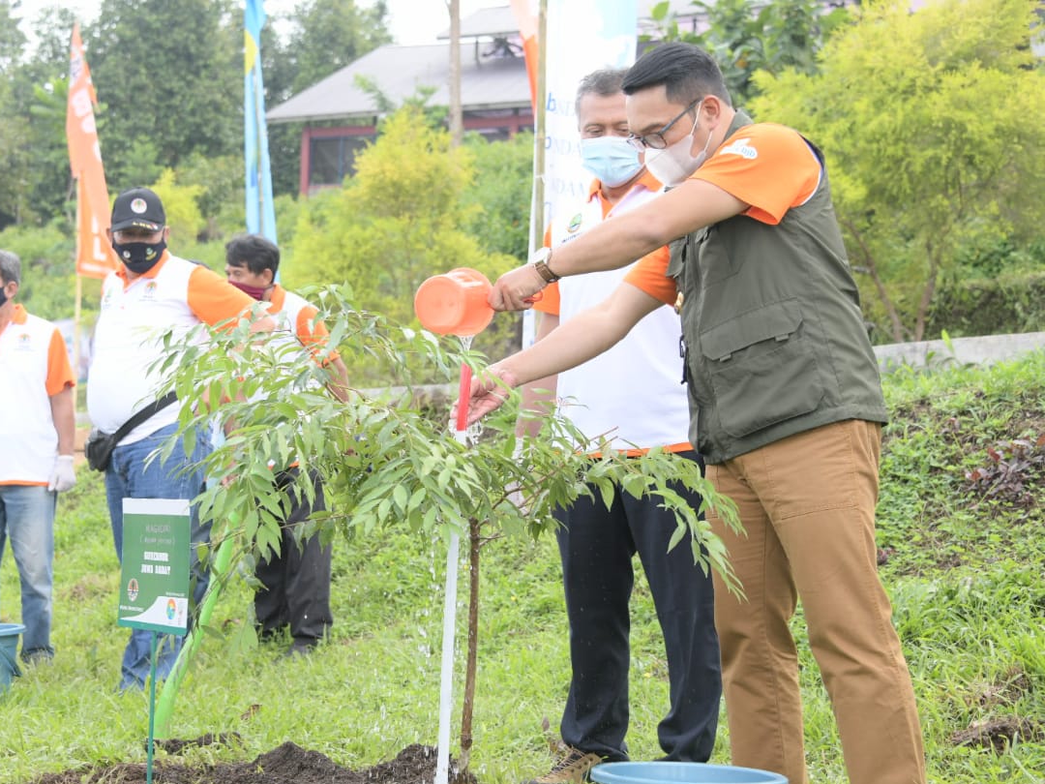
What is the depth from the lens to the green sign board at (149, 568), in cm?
326.6
